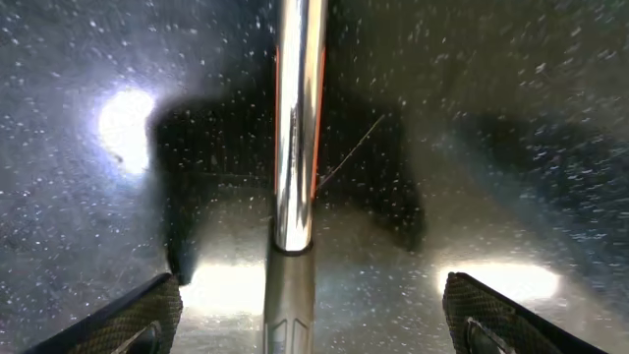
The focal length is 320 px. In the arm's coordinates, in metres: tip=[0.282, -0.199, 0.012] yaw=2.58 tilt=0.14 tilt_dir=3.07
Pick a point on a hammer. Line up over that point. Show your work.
Hammer: at (299, 128)
Where the gripper would land: (311, 267)
Error right in the image: about -0.004 m
Error up in the image: about 0.048 m
Image right, in the arm's axes = (cos(yaw), sin(yaw)) = (cos(2.58), sin(2.58)) = (-0.846, 0.533)
Image up, in the arm's axes = (-sin(yaw), cos(yaw)) = (-0.533, -0.846)
Move = error right * image right + error up * image up = -0.004 * (-0.846, 0.533) + 0.048 * (-0.533, -0.846) = (-0.022, -0.043) m
New position = tip + move = (0.282, -0.199) + (-0.022, -0.043) = (0.260, -0.242) m
Length of the move = sqrt((-0.022)^2 + (-0.043)^2) = 0.048 m
Lined up before moving (within 0.02 m)? 0.048 >= 0.02, so no
